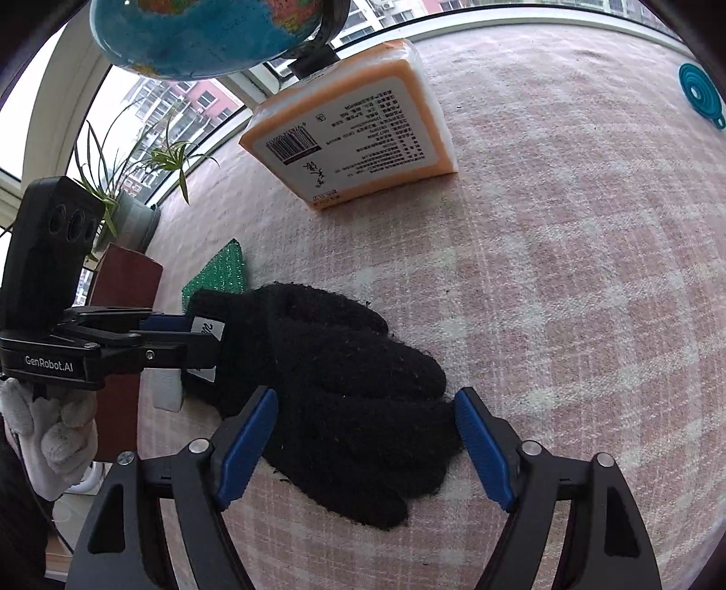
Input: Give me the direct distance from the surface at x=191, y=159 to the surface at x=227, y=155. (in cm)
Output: About 15.4 centimeters.
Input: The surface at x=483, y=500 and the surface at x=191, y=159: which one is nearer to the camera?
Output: The surface at x=483, y=500.
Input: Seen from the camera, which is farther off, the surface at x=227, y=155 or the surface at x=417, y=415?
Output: The surface at x=227, y=155.
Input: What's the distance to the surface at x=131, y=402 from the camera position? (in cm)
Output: About 28.2 centimeters.
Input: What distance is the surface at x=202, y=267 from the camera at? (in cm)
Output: About 27.1 centimeters.
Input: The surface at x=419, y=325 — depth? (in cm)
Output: About 13.9 centimeters.
